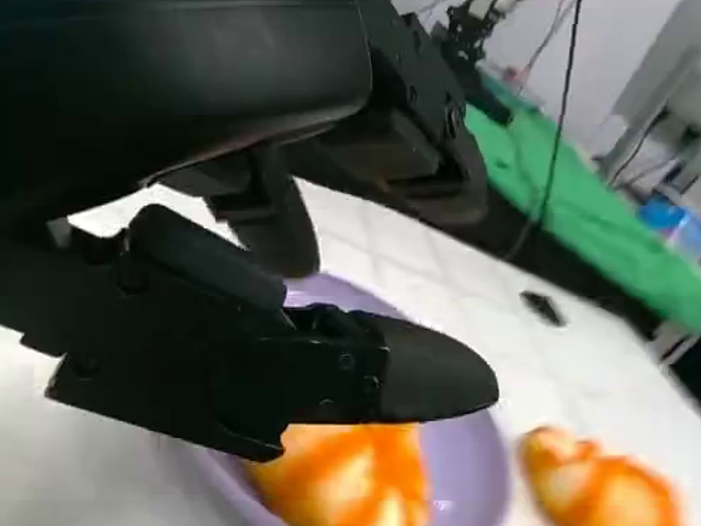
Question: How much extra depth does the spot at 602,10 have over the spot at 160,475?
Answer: It's 54.9 in farther away.

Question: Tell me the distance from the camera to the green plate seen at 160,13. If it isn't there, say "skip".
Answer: skip

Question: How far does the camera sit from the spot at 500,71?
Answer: Approximately 55.0 in.

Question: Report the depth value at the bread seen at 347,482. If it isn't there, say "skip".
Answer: That's 8.7 in.

